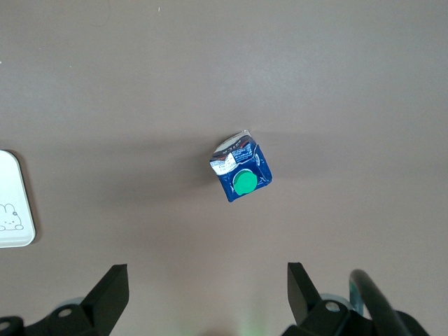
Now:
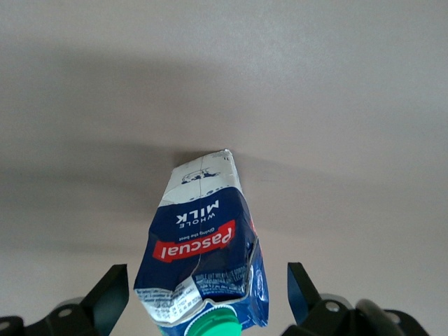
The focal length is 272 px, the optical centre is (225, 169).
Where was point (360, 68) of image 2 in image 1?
[309, 68]
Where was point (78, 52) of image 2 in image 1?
[160, 95]
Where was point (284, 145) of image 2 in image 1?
[278, 121]
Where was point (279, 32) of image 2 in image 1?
[258, 61]
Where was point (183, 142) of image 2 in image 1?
[220, 131]
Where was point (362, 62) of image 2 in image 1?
[309, 64]
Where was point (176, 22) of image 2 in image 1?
[205, 69]
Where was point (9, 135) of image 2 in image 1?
[130, 146]
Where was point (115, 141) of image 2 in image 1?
[183, 138]
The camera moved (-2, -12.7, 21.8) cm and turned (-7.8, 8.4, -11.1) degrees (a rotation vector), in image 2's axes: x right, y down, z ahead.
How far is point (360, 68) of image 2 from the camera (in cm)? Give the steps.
Match in image 1: (309, 68)
Lens distortion: small
With the camera's turn undone = (309, 68) rotated by (7.8, -8.4, 11.1) degrees = (292, 44)
Parallax in x = 292 - 360 = -68 px
Pixels from centre = 292 - 225 = 67 px
Depth = (focal length × move right - pixels from centre × move ahead) / parallax = (272 × (-2) - 67 × 21.8) / (-68) = (-544 - 1460.6) / (-68) = -2004.6 / (-68) = 29.5 cm
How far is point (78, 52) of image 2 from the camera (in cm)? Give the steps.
Match in image 1: (160, 95)
Lens distortion: small
With the camera's turn undone = (160, 95) rotated by (7.8, -8.4, 11.1) degrees = (133, 33)
Parallax in x = 133 - 78 = 55 px
Pixels from centre = 133 - 225 = -92 px
Depth = (focal length × move right - pixels from centre × move ahead) / parallax = (272 × (-2) - (-92) × 21.8) / 55 = (-544 - (-2005.6)) / 55 = 1461.6 / 55 = 26.6 cm
